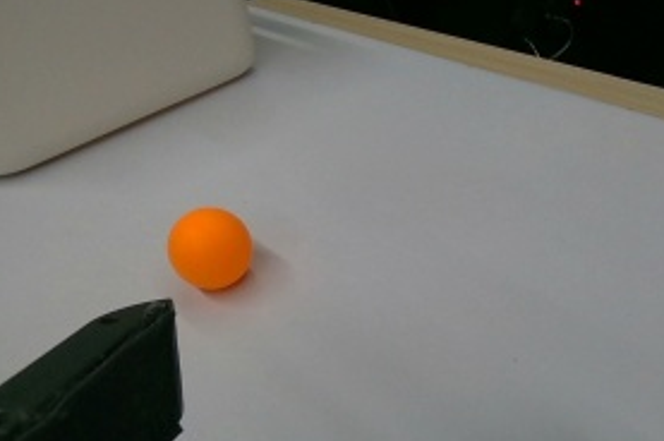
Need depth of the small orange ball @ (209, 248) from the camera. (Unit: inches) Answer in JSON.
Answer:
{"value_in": 9.5}
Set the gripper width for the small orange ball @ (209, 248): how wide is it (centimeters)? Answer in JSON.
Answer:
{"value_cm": 3.8}
